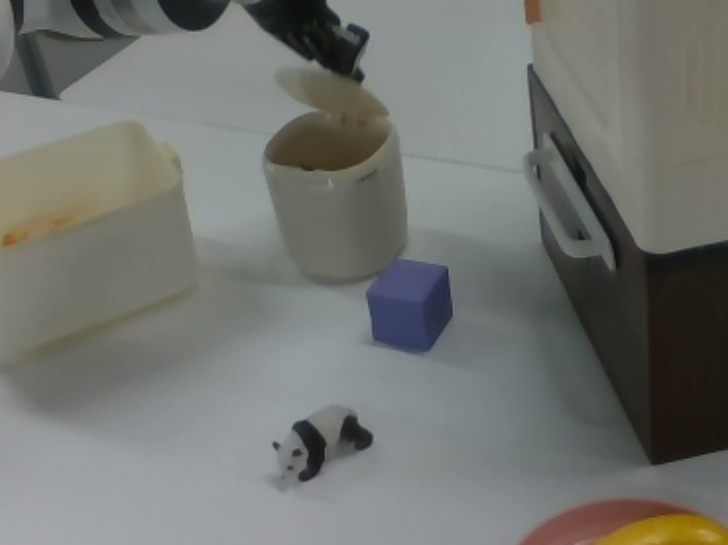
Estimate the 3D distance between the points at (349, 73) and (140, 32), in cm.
27.4
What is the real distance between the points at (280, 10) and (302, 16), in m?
0.023
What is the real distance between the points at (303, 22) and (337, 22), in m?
0.036
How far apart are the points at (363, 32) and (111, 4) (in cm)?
25.7
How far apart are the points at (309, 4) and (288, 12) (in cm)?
2.2
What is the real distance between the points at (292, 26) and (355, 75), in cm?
12.0
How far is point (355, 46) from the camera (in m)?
1.098
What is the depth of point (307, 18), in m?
1.078
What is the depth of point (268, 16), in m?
1.067
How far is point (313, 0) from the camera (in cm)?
107.2
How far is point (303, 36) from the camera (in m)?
1.109
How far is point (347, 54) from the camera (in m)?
1.111
